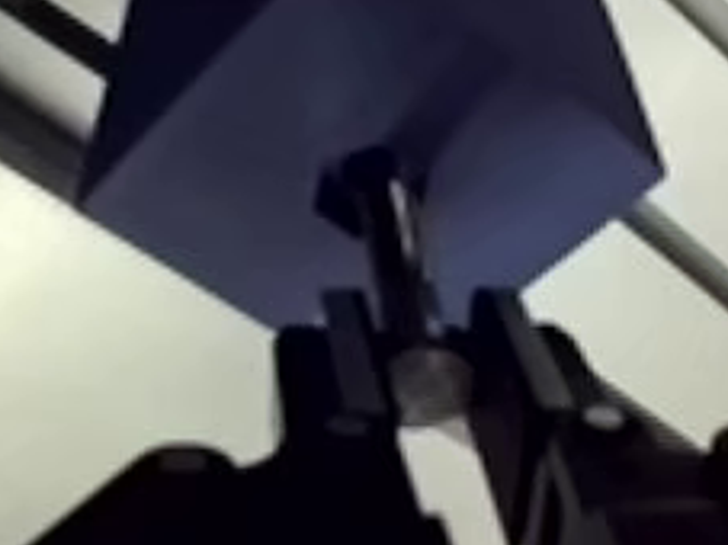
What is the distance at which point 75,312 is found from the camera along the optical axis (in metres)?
0.312

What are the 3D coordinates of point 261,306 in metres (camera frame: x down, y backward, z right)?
(0.006, -0.229, -0.019)

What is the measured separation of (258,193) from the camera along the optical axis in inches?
8.33

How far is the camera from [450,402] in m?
0.175

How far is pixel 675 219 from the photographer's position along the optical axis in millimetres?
308

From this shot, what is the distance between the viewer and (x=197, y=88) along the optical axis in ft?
0.642

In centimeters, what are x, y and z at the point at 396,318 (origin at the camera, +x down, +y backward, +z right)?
(0.7, -17.9, 0.5)

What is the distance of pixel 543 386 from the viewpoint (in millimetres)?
151

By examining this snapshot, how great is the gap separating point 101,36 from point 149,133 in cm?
8.7

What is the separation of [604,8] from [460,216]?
0.217 ft

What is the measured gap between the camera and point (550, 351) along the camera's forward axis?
0.162 m

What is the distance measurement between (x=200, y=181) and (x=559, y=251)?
6.5cm

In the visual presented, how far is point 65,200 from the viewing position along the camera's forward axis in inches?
11.27

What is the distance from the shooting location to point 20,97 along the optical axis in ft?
0.922

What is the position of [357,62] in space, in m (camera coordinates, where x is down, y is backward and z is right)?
(-0.033, -0.195, -0.001)
